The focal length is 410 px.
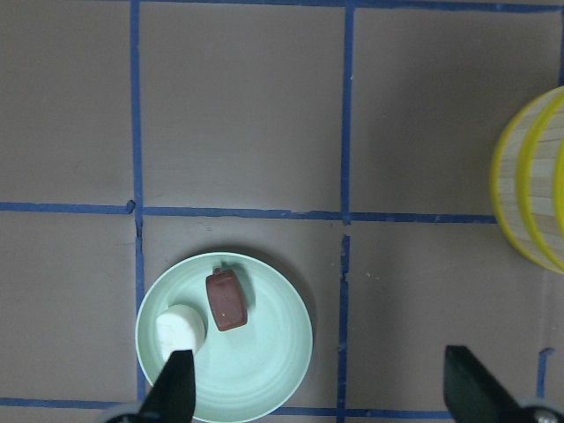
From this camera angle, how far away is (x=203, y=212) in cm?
47.7

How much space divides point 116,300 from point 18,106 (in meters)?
0.252

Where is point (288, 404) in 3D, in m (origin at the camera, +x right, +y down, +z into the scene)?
(0.005, 0.234, 0.498)

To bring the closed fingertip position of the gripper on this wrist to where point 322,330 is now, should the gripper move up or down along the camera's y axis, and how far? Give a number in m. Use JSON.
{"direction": "down", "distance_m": 0.083}

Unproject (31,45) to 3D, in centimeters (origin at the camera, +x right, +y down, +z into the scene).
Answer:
(-28.7, -19.1, 46.2)

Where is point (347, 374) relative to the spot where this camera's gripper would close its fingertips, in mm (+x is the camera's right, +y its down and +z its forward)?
(64, 138, 335)

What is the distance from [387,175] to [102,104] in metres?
0.337

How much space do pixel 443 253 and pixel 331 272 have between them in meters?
0.134

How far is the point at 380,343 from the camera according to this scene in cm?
49.1

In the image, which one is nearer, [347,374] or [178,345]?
[178,345]

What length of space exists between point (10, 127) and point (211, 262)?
279 millimetres

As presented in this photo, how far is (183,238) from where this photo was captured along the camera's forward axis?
48.1 centimetres

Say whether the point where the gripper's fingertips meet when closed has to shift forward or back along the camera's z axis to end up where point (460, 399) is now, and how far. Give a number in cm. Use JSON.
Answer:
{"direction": "back", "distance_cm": 2.7}

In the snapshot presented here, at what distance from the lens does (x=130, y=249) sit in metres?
0.482

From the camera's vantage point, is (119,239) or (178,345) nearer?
(178,345)

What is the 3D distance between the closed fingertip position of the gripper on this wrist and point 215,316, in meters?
0.298

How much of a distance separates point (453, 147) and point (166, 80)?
1.108 feet

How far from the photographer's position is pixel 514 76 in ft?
1.520

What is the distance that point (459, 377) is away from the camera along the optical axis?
0.134 m

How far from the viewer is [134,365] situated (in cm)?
49.4

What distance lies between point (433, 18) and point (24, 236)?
0.535 metres

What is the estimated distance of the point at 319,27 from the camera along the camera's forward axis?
0.460m

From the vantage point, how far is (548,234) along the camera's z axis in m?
0.391

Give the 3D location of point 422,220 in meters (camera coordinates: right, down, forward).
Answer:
(0.161, 0.009, 0.478)
